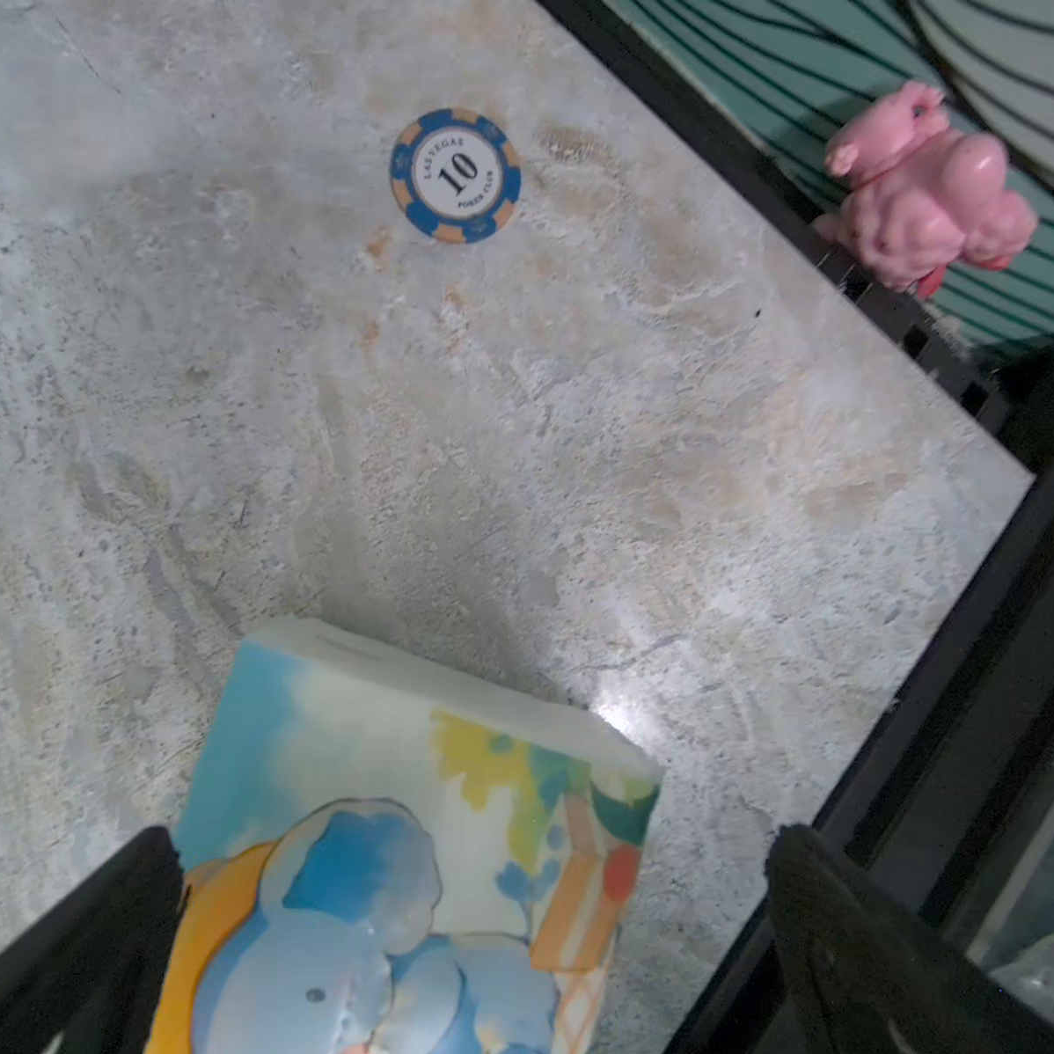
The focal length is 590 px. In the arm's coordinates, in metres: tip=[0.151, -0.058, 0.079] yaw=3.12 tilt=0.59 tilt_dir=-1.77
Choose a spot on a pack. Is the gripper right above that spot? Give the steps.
Pack: pixel (386, 732)
Where the gripper would land: (449, 802)
Error right in the image ≈ -0.013 m
Error up in the image ≈ 0.013 m
Image right, in the arm's axes = (cos(yaw), sin(yaw)) = (cos(3.12), sin(3.12)) = (-1.000, 0.022)
Image up, in the arm's axes = (-sin(yaw), cos(yaw)) = (-0.022, -1.000)
Move = error right · image right + error up · image up = -0.013 · (-1.000, 0.022) + 0.013 · (-0.022, -1.000) = (0.013, -0.013) m
Target = tip + move = (0.151, -0.058) + (0.013, -0.013) = (0.164, -0.071) m
Distance to move = √(0.013² + (-0.013)²) = 0.018 m
Lined up (within 0.02 m)? 0.018 < 0.02, so yes
